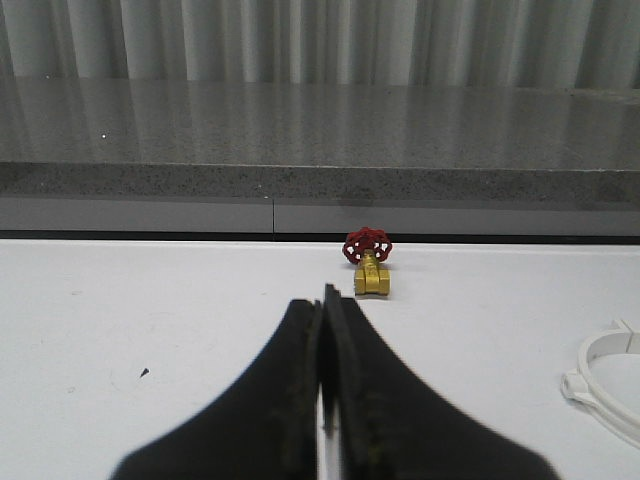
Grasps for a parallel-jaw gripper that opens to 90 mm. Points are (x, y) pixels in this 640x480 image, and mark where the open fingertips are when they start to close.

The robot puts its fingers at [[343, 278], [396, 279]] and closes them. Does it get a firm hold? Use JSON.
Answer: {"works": true}

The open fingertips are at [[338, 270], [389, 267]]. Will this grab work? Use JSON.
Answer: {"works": false, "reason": "blocked"}

